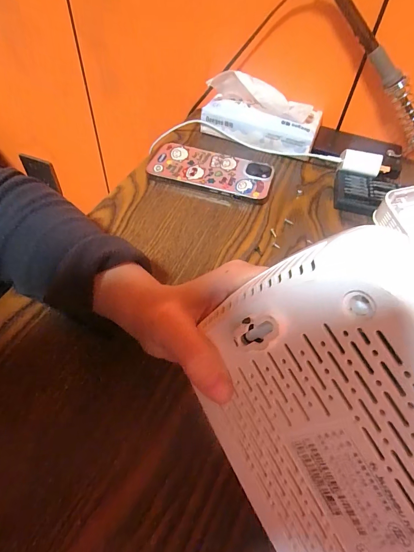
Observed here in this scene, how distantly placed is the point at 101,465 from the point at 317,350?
0.537 ft

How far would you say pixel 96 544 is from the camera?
189 mm

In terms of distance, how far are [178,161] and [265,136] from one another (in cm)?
11.8

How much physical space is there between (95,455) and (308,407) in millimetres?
150

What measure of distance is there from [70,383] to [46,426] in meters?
0.029

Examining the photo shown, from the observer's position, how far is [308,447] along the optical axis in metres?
0.134

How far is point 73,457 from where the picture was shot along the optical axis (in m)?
0.213

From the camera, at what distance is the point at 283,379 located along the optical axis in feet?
0.438

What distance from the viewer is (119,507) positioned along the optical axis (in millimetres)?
199

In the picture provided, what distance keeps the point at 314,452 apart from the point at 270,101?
1.240ft

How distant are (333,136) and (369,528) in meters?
0.458

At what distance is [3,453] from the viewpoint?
8.40 inches

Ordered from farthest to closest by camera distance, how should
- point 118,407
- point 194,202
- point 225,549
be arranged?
1. point 194,202
2. point 118,407
3. point 225,549

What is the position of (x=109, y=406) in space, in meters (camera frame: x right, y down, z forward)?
(-0.065, 0.087, 0.232)

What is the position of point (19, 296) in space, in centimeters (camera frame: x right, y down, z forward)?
(-15.3, 1.6, 27.7)

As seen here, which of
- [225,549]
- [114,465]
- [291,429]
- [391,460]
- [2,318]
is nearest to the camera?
[391,460]

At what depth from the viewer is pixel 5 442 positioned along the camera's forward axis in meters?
0.217

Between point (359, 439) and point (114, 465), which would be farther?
point (114, 465)

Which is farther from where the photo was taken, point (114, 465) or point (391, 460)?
point (114, 465)

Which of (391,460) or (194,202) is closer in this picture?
(391,460)

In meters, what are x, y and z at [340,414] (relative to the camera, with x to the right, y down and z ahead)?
(0.048, 0.049, 0.119)

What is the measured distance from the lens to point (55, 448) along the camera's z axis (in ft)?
0.709

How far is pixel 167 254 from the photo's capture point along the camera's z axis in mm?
319
